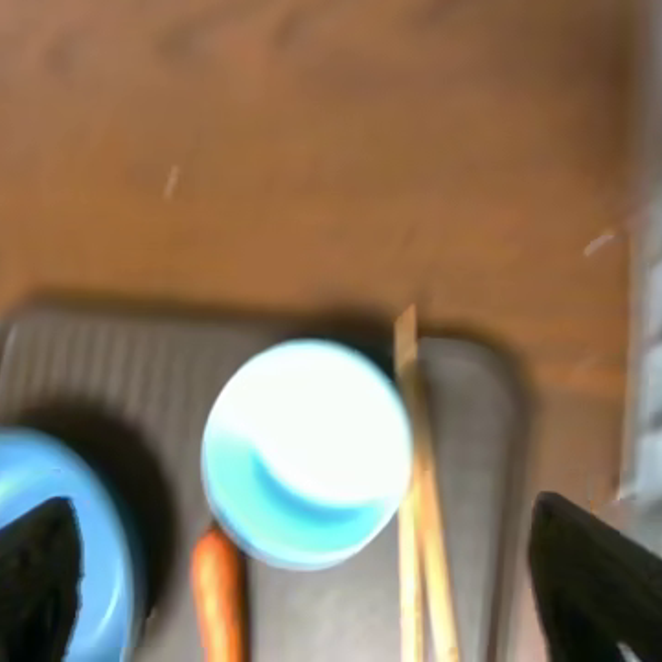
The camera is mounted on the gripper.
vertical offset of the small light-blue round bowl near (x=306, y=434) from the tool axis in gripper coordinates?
down: 0.14 meters
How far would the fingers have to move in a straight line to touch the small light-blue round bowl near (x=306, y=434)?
0.27 meters
